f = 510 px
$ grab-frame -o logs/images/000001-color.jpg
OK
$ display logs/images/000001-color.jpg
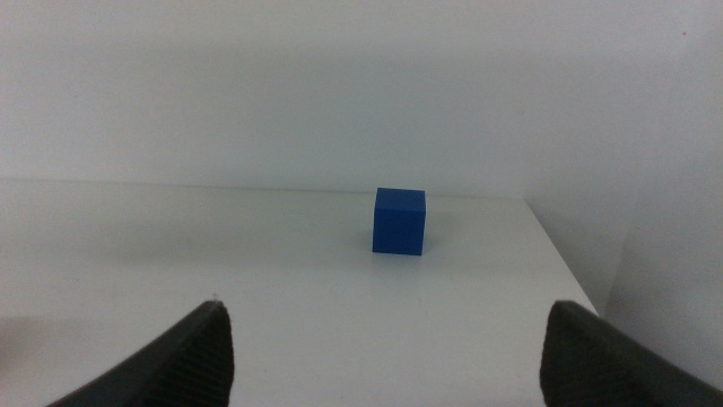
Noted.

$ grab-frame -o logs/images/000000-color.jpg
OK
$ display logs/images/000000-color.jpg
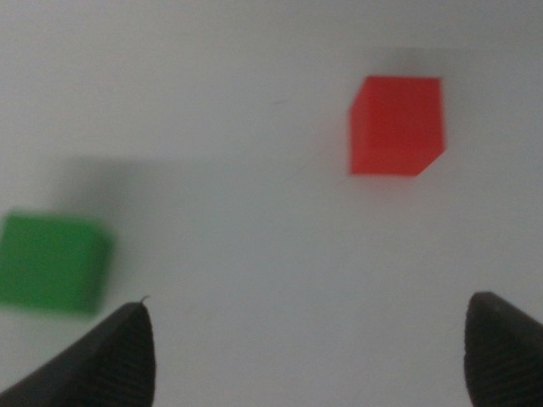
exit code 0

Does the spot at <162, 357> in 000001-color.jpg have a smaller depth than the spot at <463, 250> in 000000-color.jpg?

yes

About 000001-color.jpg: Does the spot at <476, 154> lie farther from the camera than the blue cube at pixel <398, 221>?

yes

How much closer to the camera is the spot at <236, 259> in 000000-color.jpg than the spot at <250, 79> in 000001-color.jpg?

25.6 centimeters

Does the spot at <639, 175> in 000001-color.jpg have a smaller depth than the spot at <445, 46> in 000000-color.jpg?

no

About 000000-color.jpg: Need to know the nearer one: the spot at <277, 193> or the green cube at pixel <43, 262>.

the green cube at pixel <43, 262>

